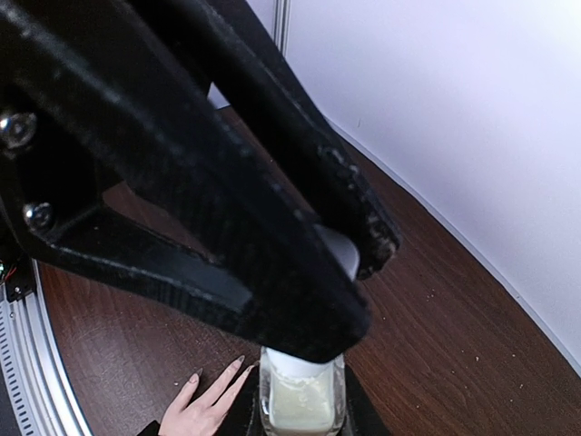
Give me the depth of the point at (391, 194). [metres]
0.605 m
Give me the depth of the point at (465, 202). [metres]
0.547 m
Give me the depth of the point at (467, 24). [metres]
0.375 m
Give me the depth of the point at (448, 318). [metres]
0.452 m
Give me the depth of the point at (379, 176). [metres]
0.633 m
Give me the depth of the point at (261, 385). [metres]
0.069 m
